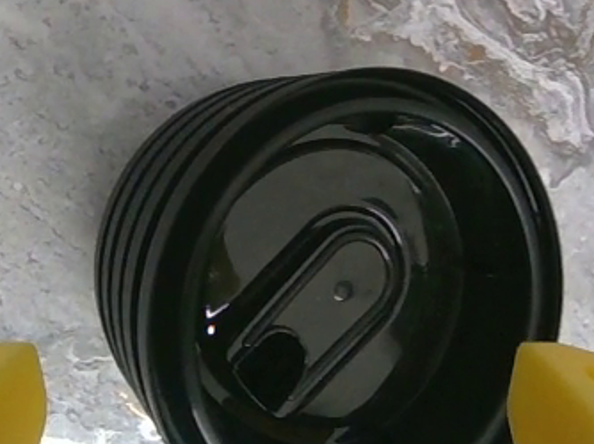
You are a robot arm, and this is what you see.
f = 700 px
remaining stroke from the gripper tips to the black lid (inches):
2
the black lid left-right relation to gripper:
right
